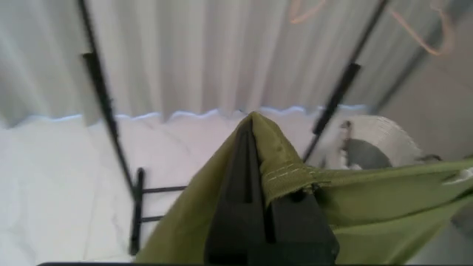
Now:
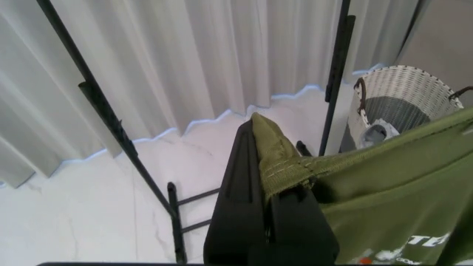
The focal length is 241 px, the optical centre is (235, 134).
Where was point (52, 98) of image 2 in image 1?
[38, 49]
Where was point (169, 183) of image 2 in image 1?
[140, 168]
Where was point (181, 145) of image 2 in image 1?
[160, 133]
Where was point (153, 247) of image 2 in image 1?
[108, 232]
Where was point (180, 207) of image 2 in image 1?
[145, 195]
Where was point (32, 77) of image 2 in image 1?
[21, 21]
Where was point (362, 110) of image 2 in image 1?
[343, 151]
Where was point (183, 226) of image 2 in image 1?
[144, 215]
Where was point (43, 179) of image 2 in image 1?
[3, 128]
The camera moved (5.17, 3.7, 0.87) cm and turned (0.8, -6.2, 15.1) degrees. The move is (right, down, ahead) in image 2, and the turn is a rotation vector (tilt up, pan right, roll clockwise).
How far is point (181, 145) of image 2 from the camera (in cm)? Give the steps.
Match in image 1: (160, 133)
Lens distortion: small
Corrected for the turn = (160, 133) rotated by (-0.8, 6.2, -15.1) degrees = (190, 152)
Shift in x = 190 - 181 = 9 px, too small to triangulate
Estimated depth ≈ 141.5 cm
